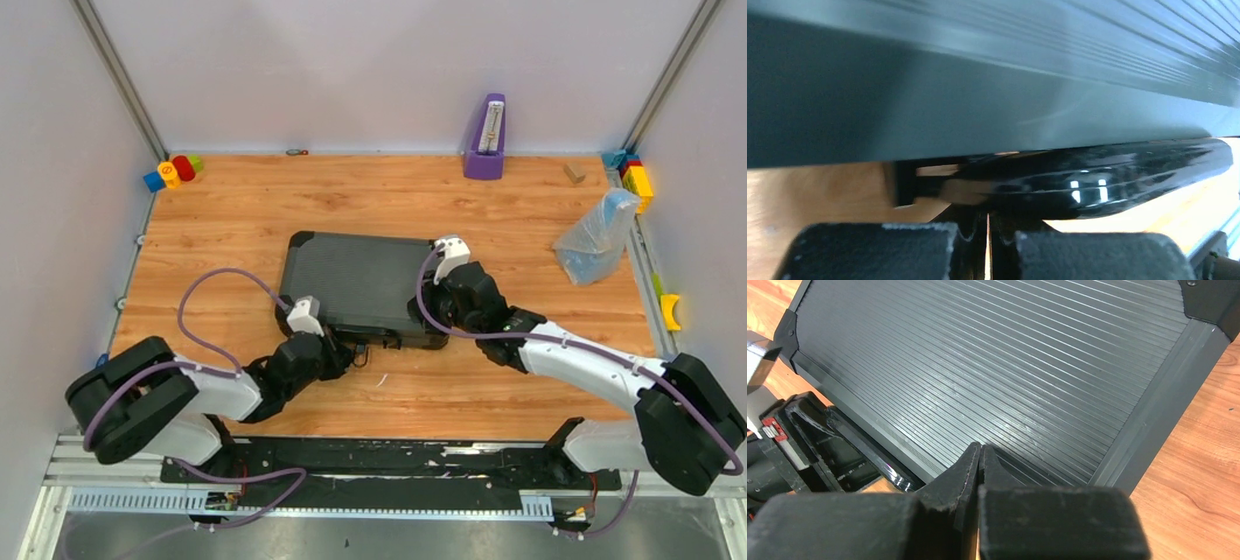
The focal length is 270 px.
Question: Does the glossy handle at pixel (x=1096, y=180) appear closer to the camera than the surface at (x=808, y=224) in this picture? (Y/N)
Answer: Y

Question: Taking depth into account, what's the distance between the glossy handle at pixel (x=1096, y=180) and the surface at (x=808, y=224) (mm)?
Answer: 106 mm

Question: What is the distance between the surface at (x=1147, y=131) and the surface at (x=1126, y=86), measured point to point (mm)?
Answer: 20 mm

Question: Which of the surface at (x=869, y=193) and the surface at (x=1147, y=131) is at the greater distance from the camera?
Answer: The surface at (x=869, y=193)

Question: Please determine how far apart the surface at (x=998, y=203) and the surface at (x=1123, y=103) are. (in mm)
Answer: 42 mm

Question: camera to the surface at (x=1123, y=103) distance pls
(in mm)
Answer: 72 mm

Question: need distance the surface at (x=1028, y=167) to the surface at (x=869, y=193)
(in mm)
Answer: 83 mm

